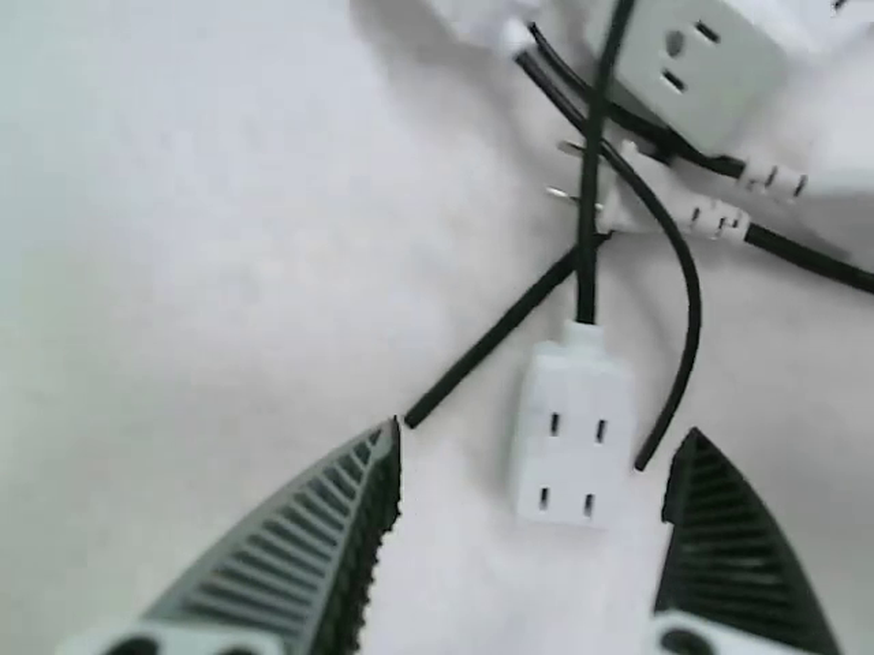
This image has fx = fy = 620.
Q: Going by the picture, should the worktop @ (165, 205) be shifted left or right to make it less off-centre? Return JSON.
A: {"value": "right"}
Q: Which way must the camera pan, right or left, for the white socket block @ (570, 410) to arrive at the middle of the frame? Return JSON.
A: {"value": "right"}
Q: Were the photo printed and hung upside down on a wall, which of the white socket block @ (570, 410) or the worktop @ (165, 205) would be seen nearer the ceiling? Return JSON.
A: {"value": "the white socket block"}
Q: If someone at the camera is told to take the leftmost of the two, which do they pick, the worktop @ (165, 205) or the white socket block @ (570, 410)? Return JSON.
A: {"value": "the worktop"}
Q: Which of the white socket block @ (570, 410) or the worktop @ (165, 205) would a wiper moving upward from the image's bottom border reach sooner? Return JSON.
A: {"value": "the white socket block"}
